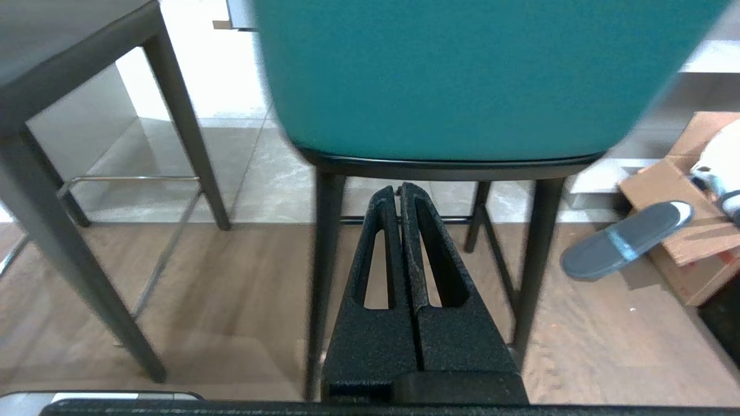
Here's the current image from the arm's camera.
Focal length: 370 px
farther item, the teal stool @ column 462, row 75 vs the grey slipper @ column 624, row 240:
grey slipper
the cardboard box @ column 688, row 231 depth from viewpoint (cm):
81
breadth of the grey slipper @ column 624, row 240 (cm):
10
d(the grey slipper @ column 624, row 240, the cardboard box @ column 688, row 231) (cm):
12
